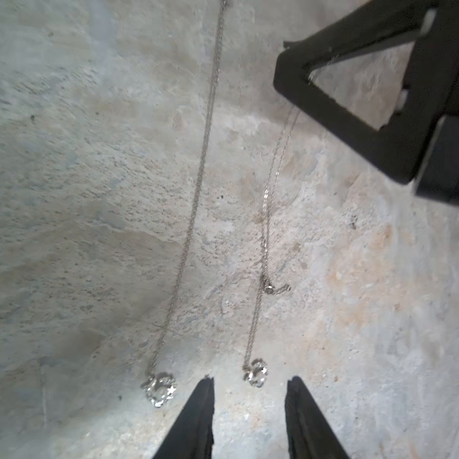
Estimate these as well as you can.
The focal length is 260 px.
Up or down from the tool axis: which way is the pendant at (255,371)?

Down

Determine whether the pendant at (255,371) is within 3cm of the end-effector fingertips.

No

